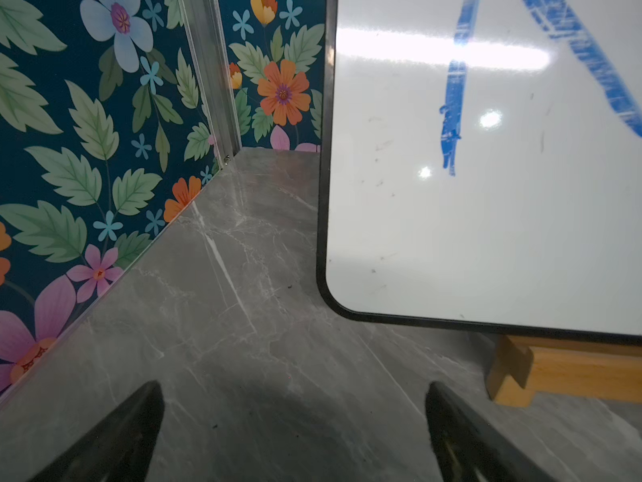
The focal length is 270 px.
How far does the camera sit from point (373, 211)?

14.0 cm.

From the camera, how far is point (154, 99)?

31.7 cm.

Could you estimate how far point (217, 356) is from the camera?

19.2 cm.

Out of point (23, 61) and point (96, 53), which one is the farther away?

Point (96, 53).

